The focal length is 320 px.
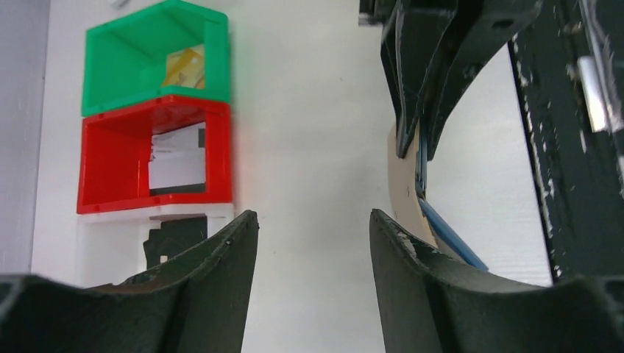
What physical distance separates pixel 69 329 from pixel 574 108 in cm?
37.5

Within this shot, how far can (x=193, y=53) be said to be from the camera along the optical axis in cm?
44.3

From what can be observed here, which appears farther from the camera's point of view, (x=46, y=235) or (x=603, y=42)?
(x=46, y=235)

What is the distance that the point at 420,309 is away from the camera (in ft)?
0.253

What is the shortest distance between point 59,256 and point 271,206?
37.2 centimetres

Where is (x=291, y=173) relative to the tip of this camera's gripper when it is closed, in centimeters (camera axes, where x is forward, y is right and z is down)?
(22.5, -2.8, -2.4)

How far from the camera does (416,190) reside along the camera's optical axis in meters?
0.197

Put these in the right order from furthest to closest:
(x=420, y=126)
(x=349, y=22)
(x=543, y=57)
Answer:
(x=349, y=22)
(x=543, y=57)
(x=420, y=126)

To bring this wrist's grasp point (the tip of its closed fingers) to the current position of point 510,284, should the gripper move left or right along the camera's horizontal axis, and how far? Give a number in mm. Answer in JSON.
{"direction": "right", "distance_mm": 43}

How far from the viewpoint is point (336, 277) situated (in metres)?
0.341

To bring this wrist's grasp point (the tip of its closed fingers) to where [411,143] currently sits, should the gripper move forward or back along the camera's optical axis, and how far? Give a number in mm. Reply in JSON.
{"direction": "forward", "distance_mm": 54}

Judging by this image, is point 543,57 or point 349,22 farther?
point 349,22

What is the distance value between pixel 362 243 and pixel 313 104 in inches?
6.65

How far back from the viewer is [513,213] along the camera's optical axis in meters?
0.295

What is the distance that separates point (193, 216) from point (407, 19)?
325mm

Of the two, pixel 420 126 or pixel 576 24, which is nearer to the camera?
pixel 420 126

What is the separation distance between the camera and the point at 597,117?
0.924 ft

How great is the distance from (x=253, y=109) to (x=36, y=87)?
1.490 ft

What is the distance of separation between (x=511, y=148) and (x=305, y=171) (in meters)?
0.210

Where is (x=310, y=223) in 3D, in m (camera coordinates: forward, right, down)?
(0.358, -0.007, 0.051)

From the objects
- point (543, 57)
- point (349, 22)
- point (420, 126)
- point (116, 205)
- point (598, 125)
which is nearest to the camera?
point (420, 126)

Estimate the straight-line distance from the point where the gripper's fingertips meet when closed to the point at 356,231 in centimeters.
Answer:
20.0

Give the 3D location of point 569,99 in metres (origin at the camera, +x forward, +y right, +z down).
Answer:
(0.291, 0.233, -0.072)

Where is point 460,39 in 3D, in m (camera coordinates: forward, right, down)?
(0.142, 0.064, -0.062)

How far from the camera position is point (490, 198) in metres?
0.303

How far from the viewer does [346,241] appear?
342mm

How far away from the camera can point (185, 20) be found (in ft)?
1.305
